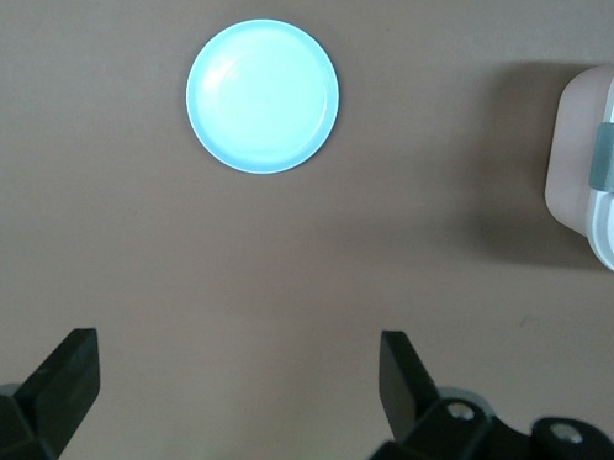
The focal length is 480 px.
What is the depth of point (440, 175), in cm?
60.6
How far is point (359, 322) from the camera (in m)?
0.637
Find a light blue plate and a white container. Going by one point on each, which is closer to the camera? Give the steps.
Light blue plate: at (263, 88), depth ≈ 59.0 cm
White container: at (603, 170), depth ≈ 44.7 cm
Compare the depths: 44.7 < 59.0
Closer: white container
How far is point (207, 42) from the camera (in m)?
0.592
